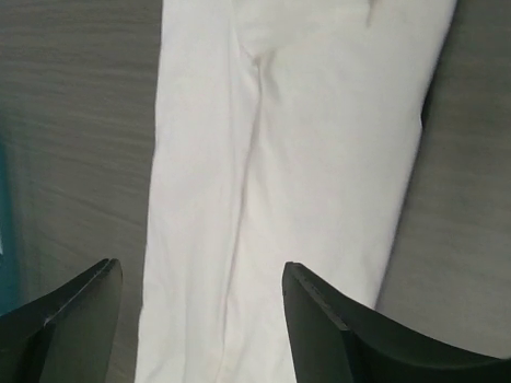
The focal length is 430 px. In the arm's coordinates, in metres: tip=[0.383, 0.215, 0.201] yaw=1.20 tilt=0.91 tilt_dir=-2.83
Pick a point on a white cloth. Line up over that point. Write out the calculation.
White cloth: at (299, 57)
Where the gripper would land: (373, 199)
Error right in the picture ≈ -0.059 m
Error up in the picture ≈ 0.095 m
Picture right, in the arm's axes = (cos(yaw), sin(yaw)) = (cos(1.20), sin(1.20)) = (0.362, 0.932)
Picture up, in the arm's axes = (-sin(yaw), cos(yaw)) = (-0.932, 0.362)
Move = error right × picture right + error up × picture up = -0.059 × (0.362, 0.932) + 0.095 × (-0.932, 0.362) = (-0.110, -0.021) m
Target = tip + move = (0.383, 0.215) + (-0.110, -0.021) = (0.273, 0.194) m
Distance to move = √((-0.110)² + (-0.021)²) = 0.112 m
Lined up to begin with (within 0.02 m)? 0.112 ≥ 0.02, so no
